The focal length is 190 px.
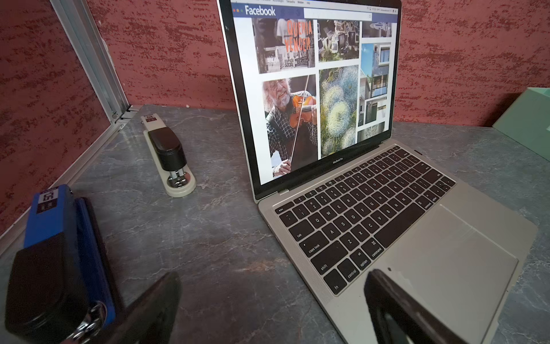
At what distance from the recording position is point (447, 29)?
1.192ft

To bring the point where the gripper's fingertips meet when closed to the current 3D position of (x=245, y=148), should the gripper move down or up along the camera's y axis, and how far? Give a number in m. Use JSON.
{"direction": "up", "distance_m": 0.073}

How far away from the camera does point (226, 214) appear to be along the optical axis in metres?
0.233

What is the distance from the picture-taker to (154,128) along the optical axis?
25.5 centimetres

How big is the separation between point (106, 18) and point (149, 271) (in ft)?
1.322

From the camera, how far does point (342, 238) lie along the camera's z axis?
0.714 feet

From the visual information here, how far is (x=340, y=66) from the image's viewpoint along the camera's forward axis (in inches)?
10.13

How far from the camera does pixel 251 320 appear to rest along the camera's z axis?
0.536 ft

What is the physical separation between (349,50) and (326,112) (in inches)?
3.28

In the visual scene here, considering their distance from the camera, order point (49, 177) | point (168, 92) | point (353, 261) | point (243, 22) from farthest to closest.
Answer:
point (168, 92)
point (49, 177)
point (353, 261)
point (243, 22)

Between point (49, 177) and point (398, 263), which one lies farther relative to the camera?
point (49, 177)

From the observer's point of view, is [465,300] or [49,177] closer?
[465,300]

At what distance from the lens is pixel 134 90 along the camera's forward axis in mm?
408

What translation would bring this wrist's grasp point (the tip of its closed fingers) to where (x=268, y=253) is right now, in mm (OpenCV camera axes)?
(-5, 32, 110)

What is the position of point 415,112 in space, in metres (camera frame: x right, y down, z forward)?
(0.350, -0.134, 0.473)

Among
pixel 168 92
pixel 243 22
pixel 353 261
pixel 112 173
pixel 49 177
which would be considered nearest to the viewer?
pixel 243 22

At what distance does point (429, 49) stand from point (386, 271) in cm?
42.2

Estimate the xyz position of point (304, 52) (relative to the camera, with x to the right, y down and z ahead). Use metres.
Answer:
(0.037, -0.127, 0.223)

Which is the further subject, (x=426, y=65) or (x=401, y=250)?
(x=426, y=65)

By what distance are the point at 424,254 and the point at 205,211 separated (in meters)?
0.252

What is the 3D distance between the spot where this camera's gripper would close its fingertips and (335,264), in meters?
0.126

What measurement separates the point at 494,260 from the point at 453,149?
9.57 inches

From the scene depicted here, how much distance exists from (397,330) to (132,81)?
0.522 meters

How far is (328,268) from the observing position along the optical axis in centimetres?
19.3

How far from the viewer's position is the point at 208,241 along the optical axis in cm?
20.8

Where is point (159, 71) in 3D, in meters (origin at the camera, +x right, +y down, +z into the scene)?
(-0.227, -0.186, 0.386)

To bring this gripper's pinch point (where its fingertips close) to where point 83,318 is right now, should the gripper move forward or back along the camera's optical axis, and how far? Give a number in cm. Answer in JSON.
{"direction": "forward", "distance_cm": 3.0}
